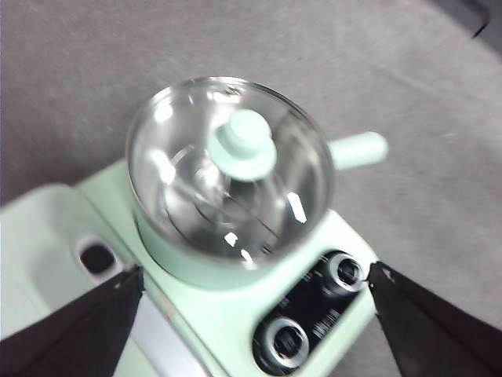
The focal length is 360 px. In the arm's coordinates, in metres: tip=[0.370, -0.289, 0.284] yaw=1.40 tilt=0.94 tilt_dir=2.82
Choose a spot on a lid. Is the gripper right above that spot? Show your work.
Lid: pixel (230, 165)
Spot straight below the gripper: (212, 355)
Gap right in the picture ~ -0.003 m
Gap up in the picture ~ 0.101 m
Picture right, in the arm's axes = (cos(yaw), sin(yaw)) = (cos(1.40), sin(1.40)) = (0.170, 0.985)
Picture up, in the arm's axes = (-sin(yaw), cos(yaw)) = (-0.985, 0.170)
Move = gap right * picture right + gap up * picture up = -0.003 * (0.170, 0.985) + 0.101 * (-0.985, 0.170) = (-0.100, 0.014) m
New position = tip + move = (0.370, -0.289) + (-0.100, 0.014) = (0.270, -0.275) m
Distance to move = sqrt((-0.100)**2 + 0.014**2) = 0.101 m
Lined up (within 0.02 m)? 0.101 >= 0.02, so no
